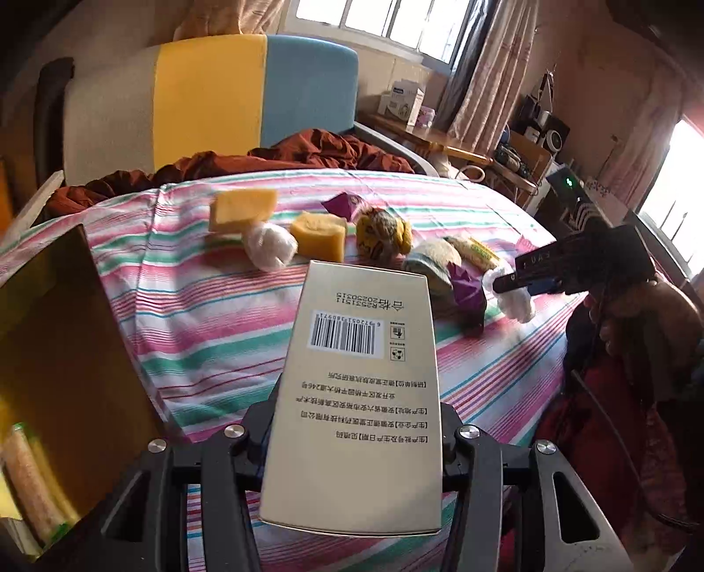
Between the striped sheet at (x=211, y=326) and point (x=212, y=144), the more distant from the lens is point (x=212, y=144).
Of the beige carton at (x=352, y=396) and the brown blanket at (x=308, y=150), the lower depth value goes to the beige carton.
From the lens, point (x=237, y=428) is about 8 cm away.
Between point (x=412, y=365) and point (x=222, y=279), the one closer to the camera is point (x=412, y=365).
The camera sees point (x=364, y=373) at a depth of 8 cm.
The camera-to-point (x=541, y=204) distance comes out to 189 cm.
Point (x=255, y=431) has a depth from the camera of 8 cm.
